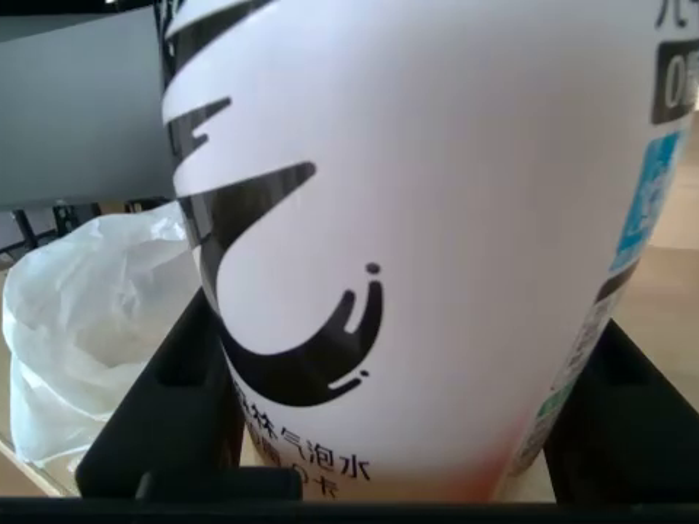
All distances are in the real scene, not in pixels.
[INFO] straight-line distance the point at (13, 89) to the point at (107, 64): 8.8 in.
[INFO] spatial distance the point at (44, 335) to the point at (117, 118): 19.8 in.
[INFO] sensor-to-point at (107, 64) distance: 28.3 in.
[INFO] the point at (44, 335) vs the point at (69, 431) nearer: The point at (69, 431).
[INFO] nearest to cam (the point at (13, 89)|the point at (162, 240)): The point at (162, 240).
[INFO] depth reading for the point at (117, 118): 29.4 in.
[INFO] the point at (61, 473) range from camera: 12.9 in.
